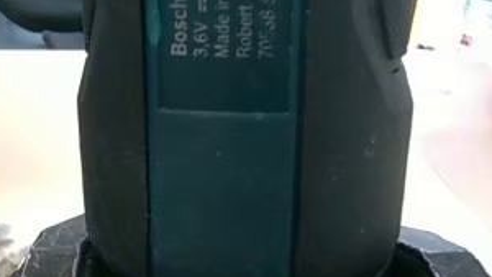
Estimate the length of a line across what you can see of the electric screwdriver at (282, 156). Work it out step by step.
True span ≈ 3.5 cm
Edges: (82, 156), (405, 156)
Span in the image = 405 - 82 = 323 px
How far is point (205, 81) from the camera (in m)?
0.06
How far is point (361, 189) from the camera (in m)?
0.07
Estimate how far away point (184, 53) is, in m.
0.06
